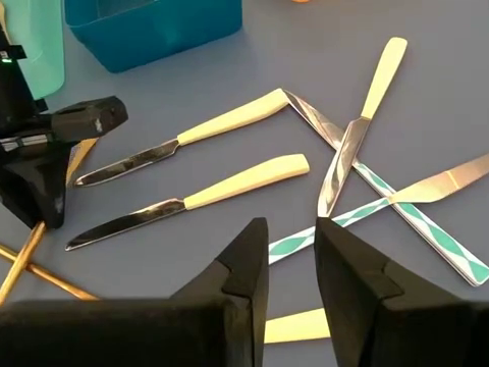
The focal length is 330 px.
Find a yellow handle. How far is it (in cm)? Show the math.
Pixel: (284, 167)
Edges: (183, 199), (305, 160)
Apparent size = sqrt((305 - 183)^2 + (199 - 160)^2) = 128 px
True size ≈ 10.8 cm
Distance = focal length * true size / apparent size = 330 * 10.8 / 128 = 27.8 cm
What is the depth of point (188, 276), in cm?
25.5
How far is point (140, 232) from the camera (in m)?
0.278
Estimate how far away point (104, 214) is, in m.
0.292
